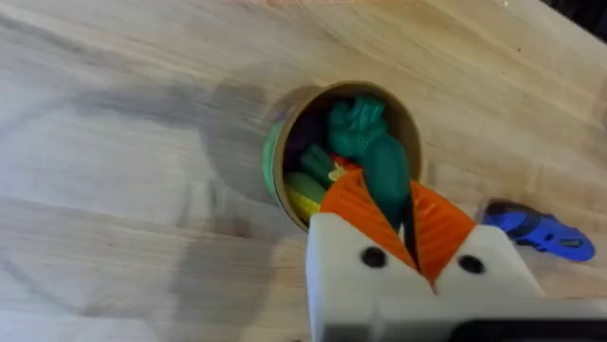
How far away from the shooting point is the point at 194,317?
347mm

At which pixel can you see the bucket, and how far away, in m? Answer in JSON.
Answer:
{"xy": [281, 156], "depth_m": 0.266}

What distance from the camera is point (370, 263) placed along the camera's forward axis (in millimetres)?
107

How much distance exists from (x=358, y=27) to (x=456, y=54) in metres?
0.149

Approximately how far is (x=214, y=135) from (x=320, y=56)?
0.144 m

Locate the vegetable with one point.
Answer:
(388, 176)

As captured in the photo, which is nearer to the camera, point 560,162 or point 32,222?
point 32,222

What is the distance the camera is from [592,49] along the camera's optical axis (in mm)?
551

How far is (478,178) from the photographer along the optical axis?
1.568ft

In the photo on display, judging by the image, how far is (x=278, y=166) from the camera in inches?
10.52

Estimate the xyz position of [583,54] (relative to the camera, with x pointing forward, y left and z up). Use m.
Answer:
(0.545, -0.446, 0.189)

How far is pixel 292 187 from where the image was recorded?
300 millimetres

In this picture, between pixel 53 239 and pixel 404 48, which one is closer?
pixel 53 239

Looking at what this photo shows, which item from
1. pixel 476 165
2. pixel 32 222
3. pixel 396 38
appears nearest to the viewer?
pixel 32 222

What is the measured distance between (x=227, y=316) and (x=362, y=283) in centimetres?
30.0

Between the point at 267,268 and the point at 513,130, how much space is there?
0.399 metres

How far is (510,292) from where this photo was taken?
0.326 feet

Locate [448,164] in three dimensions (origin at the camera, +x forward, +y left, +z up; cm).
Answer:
(45.6, -19.4, 1.3)

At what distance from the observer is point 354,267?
106mm
